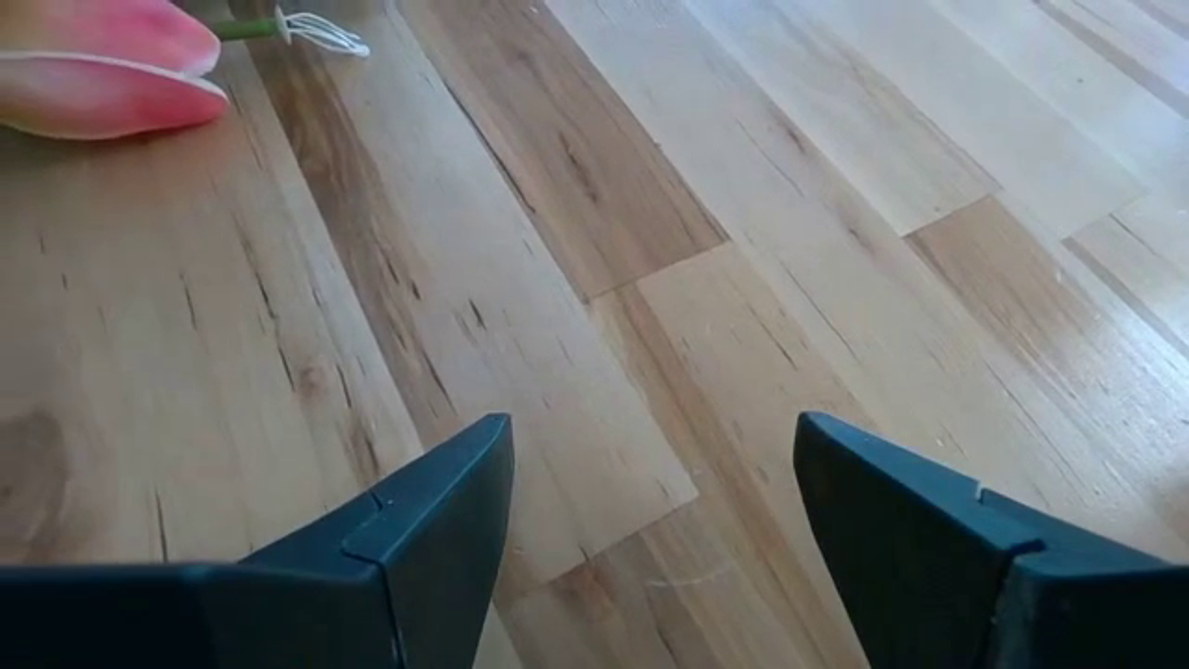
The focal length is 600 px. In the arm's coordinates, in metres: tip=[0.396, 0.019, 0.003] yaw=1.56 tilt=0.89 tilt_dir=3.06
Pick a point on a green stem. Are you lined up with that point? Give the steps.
Green stem: pixel (233, 30)
Spot straight below the gripper: (652, 466)
Error right in the image: about -0.110 m
Error up in the image: about 0.111 m
Image right, in the arm's axes = (cos(yaw), sin(yaw)) = (cos(1.56), sin(1.56)) = (0.011, 1.000)
Image up, in the arm's axes = (-sin(yaw), cos(yaw)) = (-1.000, 0.011)
Move = error right * image right + error up * image up = -0.110 * (0.011, 1.000) + 0.111 * (-1.000, 0.011) = (-0.112, -0.109) m
New position = tip + move = (0.396, 0.019) + (-0.112, -0.109) = (0.284, -0.090) m
Distance to move = sqrt((-0.112)^2 + (-0.109)^2) = 0.156 m
Lined up (within 0.02 m)? 0.156 >= 0.02, so no
